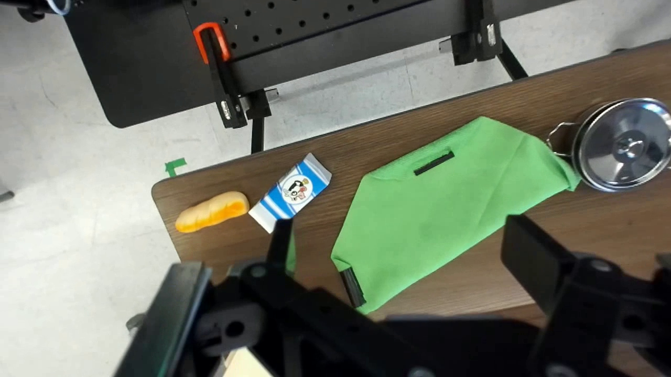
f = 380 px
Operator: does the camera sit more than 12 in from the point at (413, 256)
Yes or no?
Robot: yes
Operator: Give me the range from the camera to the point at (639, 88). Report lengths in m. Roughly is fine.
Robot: Seen from the camera, the point at (639, 88) lies at a depth of 0.40 m.
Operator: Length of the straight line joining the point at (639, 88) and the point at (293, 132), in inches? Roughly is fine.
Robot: Going straight from the point at (639, 88) to the point at (293, 132) covers 35 in.
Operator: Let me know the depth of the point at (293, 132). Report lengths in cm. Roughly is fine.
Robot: The point at (293, 132) is at a depth of 115 cm.
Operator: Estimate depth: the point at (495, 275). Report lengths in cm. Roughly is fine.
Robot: Relative to the camera, the point at (495, 275) sits at a depth of 50 cm.
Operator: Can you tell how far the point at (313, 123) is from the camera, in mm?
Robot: Seen from the camera, the point at (313, 123) lies at a depth of 1140 mm.
